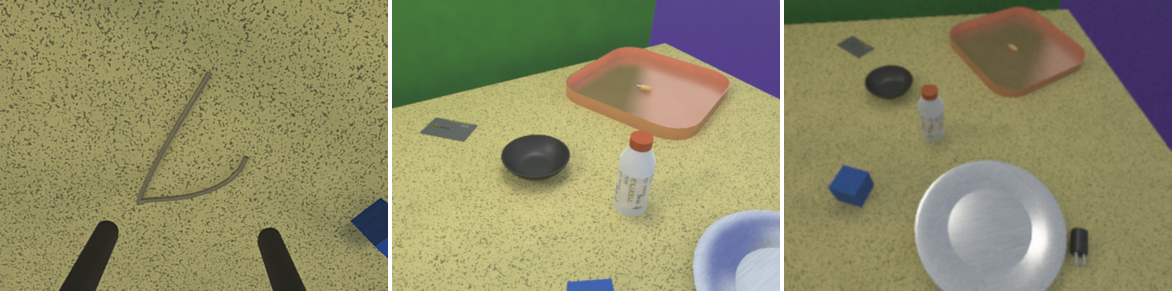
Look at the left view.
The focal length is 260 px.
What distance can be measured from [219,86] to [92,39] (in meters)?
0.137

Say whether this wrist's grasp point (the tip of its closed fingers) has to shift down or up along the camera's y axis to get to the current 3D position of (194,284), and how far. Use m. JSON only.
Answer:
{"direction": "down", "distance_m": 0.154}

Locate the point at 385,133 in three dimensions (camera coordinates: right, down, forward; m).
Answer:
(0.222, -0.014, 0.296)

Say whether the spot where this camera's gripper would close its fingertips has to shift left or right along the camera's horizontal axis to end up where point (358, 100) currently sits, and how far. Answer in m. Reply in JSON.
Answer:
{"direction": "right", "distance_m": 0.185}

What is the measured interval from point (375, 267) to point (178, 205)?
301 mm

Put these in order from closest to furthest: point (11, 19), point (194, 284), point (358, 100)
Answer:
point (11, 19)
point (358, 100)
point (194, 284)

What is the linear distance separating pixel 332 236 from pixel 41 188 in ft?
1.254

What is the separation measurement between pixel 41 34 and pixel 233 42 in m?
0.191

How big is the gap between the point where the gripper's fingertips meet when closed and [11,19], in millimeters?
266

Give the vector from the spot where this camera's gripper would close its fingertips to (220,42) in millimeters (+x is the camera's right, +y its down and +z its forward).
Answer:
(30, -152, 121)

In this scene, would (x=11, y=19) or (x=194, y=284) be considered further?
(x=194, y=284)

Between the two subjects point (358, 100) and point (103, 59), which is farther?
point (358, 100)

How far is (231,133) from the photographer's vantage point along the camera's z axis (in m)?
0.292

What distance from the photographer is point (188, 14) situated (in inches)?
9.77

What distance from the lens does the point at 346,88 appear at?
276 millimetres

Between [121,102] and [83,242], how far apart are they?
0.662 ft

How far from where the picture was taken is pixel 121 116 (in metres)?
0.282

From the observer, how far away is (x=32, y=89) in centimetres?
27.0

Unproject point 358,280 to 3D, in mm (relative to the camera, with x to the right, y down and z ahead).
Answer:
(242, 198, 375)

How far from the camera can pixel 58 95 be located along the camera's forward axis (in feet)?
0.896

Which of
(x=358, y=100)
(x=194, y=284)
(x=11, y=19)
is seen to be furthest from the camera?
(x=194, y=284)

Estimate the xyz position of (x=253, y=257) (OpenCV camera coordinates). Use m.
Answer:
(0.082, 0.156, 0.356)

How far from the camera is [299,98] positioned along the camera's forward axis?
27.9 centimetres

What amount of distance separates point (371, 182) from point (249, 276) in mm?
208

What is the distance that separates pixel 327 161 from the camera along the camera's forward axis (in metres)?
0.306

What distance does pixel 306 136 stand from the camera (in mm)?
295

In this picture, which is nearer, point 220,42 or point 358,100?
point 220,42
